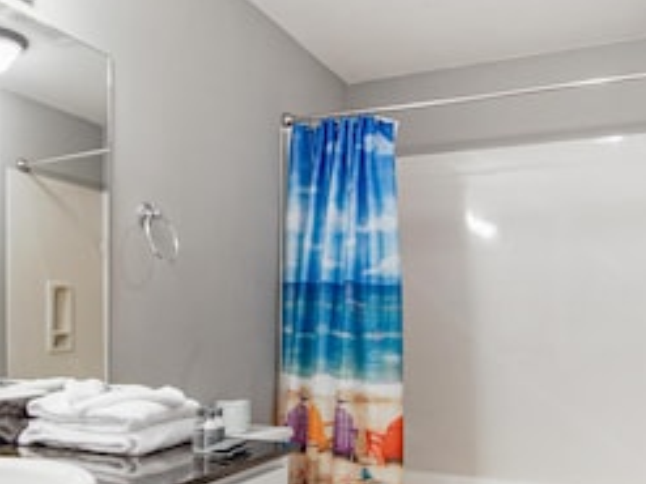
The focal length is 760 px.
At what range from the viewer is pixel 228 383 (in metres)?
2.66

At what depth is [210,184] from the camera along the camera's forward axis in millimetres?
2606

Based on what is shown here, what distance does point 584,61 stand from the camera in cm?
352

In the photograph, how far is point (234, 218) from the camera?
9.05ft

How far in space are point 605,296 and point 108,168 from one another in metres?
2.35

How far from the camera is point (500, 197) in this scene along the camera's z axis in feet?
12.1

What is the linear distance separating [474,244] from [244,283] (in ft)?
4.46

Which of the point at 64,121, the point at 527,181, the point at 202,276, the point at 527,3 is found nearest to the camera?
the point at 64,121

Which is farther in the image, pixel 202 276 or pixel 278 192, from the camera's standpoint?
pixel 278 192

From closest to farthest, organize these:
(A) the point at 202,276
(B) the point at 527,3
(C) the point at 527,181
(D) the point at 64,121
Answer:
(D) the point at 64,121
(A) the point at 202,276
(B) the point at 527,3
(C) the point at 527,181

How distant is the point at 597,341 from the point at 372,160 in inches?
53.1

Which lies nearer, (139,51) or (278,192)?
(139,51)

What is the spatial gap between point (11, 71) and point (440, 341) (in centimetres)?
249

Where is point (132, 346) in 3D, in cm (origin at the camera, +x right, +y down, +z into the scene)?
(-56, 31, 215)

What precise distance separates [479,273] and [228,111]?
158cm

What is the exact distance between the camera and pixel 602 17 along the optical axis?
126 inches

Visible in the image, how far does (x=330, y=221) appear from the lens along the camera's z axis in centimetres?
303

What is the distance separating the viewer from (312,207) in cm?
305

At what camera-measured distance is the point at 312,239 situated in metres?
3.04

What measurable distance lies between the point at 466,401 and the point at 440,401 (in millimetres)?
124

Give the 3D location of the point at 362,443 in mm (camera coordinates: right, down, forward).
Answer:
(144, 779, 2873)

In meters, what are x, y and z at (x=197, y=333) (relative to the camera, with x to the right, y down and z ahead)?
(-0.43, 0.31, 2.49)

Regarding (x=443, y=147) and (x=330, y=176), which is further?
(x=443, y=147)
